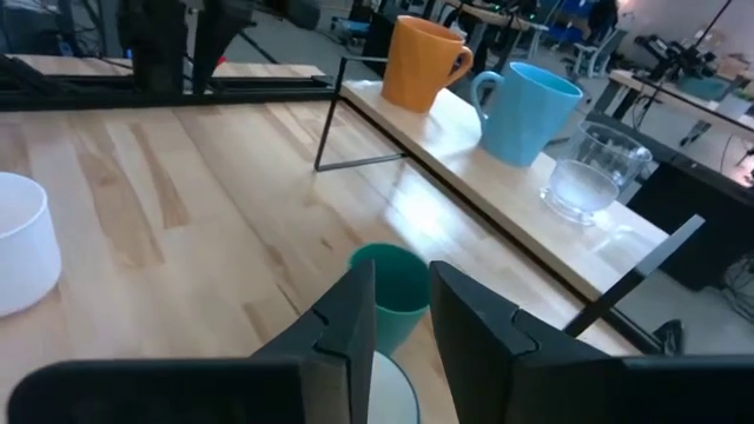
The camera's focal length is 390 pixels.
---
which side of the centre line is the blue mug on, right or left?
right
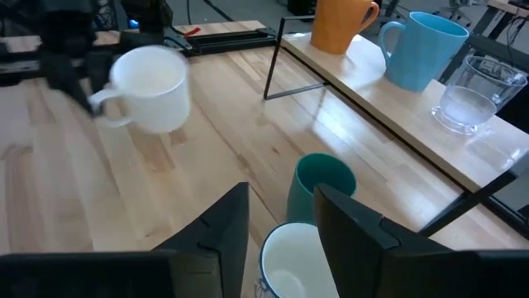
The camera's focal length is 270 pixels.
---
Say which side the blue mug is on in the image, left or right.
right
